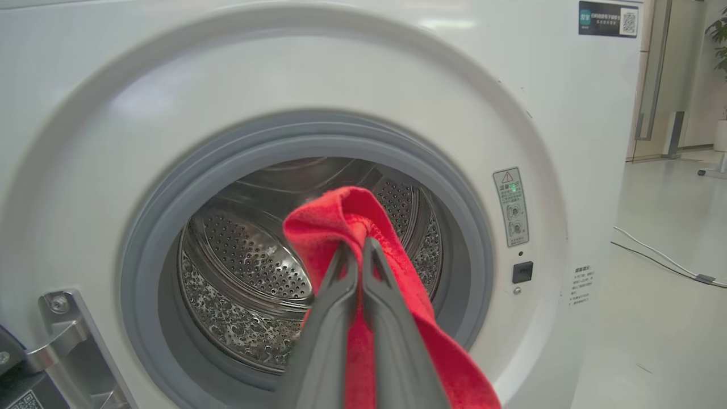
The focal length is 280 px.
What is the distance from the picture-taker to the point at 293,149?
19.6cm

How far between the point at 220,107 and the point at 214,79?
0.057 feet

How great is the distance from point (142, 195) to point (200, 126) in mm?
64

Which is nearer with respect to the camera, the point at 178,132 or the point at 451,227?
the point at 178,132

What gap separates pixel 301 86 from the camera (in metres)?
0.18

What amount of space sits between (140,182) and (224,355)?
19.6cm

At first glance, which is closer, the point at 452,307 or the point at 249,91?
the point at 249,91

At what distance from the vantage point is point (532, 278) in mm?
280

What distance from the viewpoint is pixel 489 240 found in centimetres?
26.0

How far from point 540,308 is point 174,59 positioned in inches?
15.07

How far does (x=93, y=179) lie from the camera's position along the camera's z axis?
0.18 metres

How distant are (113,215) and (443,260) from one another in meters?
0.27

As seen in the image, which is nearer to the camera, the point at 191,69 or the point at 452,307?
the point at 191,69

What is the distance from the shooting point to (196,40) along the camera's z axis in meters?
0.16

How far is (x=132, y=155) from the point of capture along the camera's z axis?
0.18 meters

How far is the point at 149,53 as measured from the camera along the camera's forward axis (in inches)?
6.28

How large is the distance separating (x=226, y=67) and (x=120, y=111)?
0.242 feet

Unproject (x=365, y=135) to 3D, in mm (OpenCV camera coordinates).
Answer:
(1, -60, 204)

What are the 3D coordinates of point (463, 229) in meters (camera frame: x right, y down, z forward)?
(0.090, 0.011, 0.251)

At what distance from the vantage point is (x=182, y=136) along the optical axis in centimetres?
18.2

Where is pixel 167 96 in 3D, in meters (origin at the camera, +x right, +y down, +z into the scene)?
(-0.126, -0.077, 0.174)
